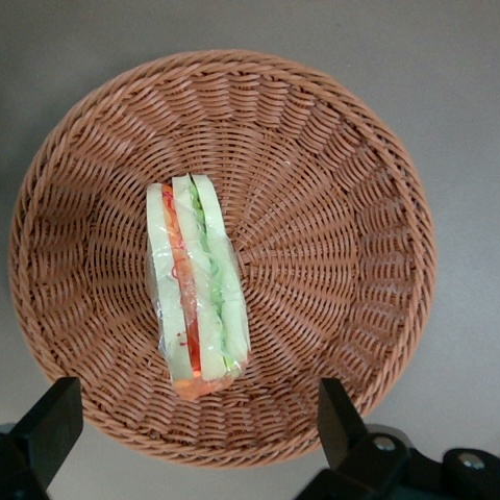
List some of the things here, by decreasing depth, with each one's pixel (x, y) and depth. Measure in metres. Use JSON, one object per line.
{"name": "brown wicker basket", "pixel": [329, 223], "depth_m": 0.310}
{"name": "wrapped sandwich", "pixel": [199, 302], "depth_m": 0.231}

